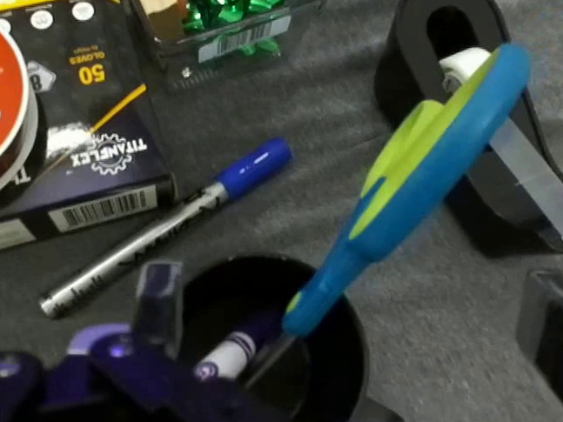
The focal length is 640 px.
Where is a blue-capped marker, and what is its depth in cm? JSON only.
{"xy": [251, 171], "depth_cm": 35.7}
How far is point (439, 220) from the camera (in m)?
0.374
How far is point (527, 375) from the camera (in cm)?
35.3
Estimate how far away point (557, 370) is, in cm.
14.4
